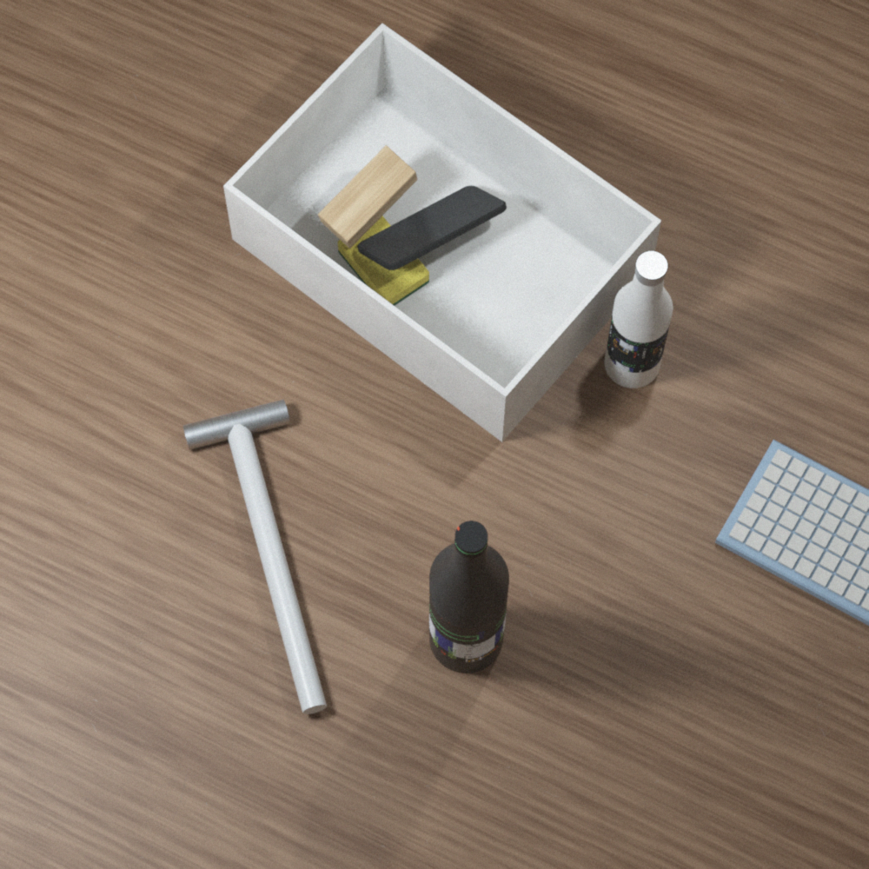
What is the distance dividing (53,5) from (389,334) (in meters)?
0.596

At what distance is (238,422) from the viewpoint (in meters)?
2.395

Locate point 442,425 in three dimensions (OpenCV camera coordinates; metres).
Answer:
(0.009, -0.010, 2.423)

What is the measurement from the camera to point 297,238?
93.45 inches

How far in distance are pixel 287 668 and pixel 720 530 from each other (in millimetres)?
473

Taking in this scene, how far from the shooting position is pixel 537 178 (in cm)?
249.2

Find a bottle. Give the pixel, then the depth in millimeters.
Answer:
(467, 601), 2132 millimeters

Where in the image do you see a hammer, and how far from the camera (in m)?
(266, 534), 2.348 m

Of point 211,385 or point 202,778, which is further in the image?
point 211,385

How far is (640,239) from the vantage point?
2375 millimetres

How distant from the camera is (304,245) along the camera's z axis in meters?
2.371

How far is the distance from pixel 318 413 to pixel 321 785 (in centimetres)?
40.3

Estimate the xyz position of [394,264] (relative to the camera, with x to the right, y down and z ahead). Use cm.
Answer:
(-4.2, -18.0, 241.3)

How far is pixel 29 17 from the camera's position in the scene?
8.587 ft

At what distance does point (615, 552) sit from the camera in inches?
93.24

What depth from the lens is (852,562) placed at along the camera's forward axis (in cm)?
234.9

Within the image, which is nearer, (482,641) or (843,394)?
(482,641)

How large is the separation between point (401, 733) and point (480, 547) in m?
0.322

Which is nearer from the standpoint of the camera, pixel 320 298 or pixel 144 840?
pixel 144 840
